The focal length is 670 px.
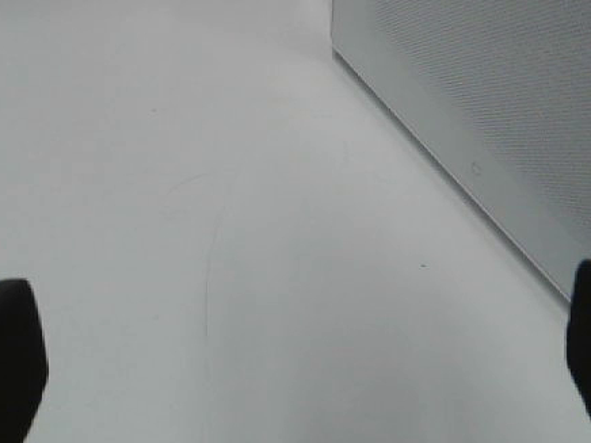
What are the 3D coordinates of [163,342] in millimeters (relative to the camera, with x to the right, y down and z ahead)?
(-76, 69, 394)

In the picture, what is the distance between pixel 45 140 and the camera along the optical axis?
0.49 m

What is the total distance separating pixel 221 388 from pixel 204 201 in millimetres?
133

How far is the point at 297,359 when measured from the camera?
1.267 feet

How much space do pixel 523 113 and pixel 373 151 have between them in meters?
0.13

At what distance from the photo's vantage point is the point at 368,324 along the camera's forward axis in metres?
0.40

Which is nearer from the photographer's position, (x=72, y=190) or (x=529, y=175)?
(x=529, y=175)

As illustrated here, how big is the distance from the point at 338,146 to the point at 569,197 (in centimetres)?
17.5

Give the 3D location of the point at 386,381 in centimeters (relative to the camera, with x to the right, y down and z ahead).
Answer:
(5.1, 8.8, 37.9)

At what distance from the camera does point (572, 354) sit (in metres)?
0.12

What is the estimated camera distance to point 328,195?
45.8 cm

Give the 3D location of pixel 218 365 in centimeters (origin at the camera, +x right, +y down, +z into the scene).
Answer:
(-4.3, 8.1, 38.5)

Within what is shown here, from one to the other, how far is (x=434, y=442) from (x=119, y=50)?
38.9cm

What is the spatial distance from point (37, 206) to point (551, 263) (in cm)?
33.3

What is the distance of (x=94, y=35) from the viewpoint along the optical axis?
1.849ft

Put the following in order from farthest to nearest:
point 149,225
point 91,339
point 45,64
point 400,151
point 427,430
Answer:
1. point 45,64
2. point 400,151
3. point 149,225
4. point 91,339
5. point 427,430

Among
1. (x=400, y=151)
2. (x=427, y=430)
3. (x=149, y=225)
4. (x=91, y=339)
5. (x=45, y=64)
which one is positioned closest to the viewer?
(x=427, y=430)

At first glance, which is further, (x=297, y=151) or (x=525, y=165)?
(x=297, y=151)

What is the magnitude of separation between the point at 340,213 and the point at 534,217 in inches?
4.83

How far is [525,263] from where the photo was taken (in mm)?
425

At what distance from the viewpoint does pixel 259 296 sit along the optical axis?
0.41 m

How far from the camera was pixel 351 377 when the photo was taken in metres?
0.38

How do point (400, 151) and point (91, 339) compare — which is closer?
point (91, 339)
